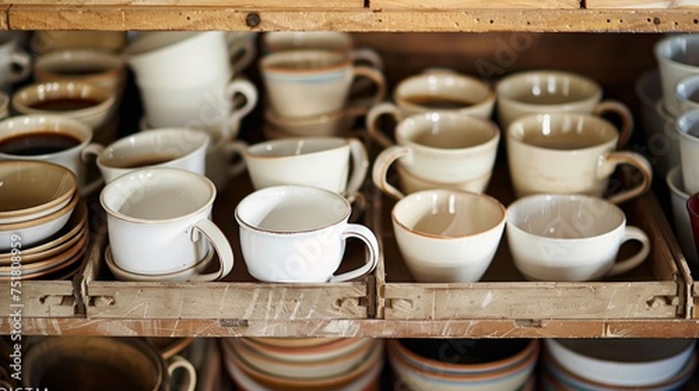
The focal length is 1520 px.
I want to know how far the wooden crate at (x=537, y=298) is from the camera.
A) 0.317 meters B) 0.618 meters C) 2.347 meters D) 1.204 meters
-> D
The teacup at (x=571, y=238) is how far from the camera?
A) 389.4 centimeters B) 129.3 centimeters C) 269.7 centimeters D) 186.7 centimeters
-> B
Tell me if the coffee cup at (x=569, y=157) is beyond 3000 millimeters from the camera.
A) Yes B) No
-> B
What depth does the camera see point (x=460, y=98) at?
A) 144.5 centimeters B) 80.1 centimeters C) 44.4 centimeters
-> A
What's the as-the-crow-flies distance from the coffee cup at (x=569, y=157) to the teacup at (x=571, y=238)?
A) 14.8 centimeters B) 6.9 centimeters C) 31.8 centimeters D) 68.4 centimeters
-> B
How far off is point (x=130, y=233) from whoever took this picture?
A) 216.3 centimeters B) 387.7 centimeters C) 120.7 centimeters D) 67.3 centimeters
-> C
